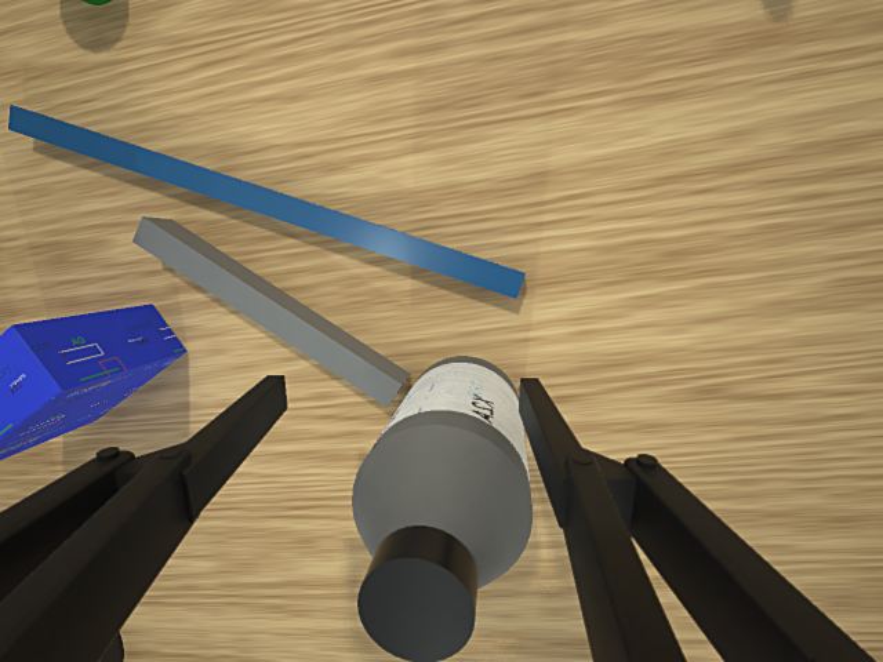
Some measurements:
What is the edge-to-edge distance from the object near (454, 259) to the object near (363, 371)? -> Approx. 2cm.
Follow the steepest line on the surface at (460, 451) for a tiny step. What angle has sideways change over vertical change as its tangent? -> Approx. 34 deg.
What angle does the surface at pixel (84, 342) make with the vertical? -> Approx. 0 deg.
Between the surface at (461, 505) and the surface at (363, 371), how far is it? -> Approx. 12cm.
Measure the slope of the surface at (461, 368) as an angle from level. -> Approx. 90 deg.
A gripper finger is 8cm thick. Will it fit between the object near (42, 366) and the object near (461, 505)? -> Yes.
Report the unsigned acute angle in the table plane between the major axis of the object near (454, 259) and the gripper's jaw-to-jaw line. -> Approx. 17 deg.
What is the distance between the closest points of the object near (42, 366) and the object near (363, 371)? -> Approx. 4cm.
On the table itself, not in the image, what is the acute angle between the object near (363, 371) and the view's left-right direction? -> Approx. 32 deg.
